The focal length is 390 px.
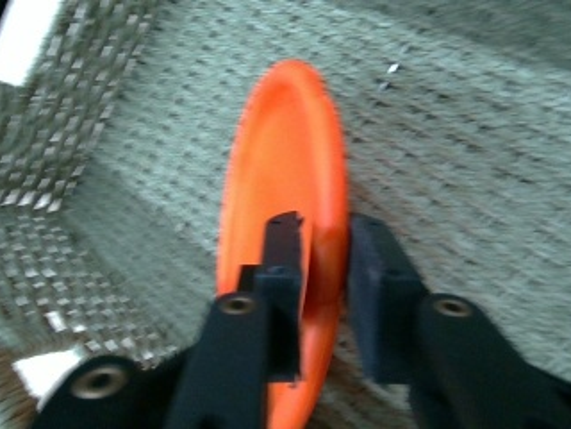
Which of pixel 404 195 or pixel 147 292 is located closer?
pixel 404 195

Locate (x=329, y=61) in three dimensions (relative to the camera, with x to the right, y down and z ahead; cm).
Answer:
(2.5, -8.7, 22.0)

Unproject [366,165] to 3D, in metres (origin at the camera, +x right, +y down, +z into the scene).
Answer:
(0.042, -0.026, 0.203)

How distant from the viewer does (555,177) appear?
0.17 m

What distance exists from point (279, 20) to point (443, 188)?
14.3cm

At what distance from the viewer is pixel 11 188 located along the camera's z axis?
0.27 metres

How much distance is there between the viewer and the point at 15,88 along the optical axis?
23.8cm

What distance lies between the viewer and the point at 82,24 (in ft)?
0.81

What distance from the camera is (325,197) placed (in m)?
0.10

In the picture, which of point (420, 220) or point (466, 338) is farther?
point (420, 220)

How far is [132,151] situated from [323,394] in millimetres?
209

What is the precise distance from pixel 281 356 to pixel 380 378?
0.067ft

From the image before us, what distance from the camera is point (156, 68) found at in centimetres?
28.1

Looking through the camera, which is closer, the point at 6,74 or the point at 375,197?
the point at 375,197

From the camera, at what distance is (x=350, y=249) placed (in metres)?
0.10

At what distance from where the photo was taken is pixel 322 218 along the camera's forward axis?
0.10m

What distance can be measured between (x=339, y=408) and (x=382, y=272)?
5.78 inches
